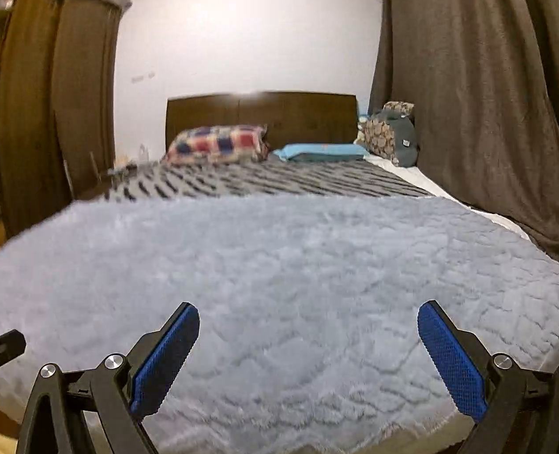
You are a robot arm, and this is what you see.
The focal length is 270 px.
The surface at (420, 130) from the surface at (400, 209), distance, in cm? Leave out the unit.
90.7
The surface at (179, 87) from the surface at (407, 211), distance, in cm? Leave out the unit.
193.7
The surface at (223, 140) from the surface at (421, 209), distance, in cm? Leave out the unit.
127.7
